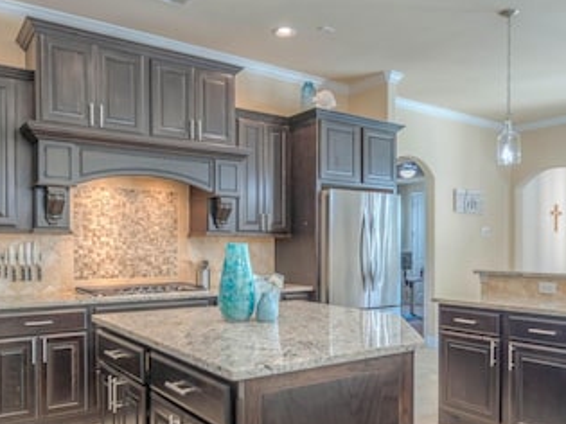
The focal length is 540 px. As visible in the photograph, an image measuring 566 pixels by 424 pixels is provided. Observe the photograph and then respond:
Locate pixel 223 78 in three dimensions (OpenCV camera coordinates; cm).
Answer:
(-47, -106, 448)

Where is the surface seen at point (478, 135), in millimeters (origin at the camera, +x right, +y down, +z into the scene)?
(2613, -999, 7171)

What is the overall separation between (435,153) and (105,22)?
4.07 m

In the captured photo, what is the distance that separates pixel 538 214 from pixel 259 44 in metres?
5.17

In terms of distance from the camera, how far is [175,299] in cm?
400

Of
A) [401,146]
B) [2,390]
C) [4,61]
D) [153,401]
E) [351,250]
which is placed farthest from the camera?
[401,146]

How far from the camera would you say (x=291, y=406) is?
167cm

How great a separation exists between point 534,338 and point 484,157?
4.55m

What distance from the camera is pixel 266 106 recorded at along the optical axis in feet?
17.4

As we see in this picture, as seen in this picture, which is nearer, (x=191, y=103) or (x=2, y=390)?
(x=2, y=390)

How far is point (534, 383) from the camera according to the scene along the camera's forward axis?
10.0ft

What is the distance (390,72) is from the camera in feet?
17.7

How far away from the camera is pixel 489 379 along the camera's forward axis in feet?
10.8

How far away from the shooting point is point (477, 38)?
14.8 feet

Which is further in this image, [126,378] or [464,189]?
[464,189]

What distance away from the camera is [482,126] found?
7.23 metres

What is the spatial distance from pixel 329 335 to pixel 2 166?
2.73m

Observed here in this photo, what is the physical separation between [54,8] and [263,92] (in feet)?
6.32

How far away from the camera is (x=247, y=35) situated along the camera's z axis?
178 inches

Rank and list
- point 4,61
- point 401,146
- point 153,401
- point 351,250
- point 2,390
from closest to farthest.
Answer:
1. point 153,401
2. point 2,390
3. point 4,61
4. point 351,250
5. point 401,146

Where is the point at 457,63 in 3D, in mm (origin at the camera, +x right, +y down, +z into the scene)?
(1646, -1378, 5128)

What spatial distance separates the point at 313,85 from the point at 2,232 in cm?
302
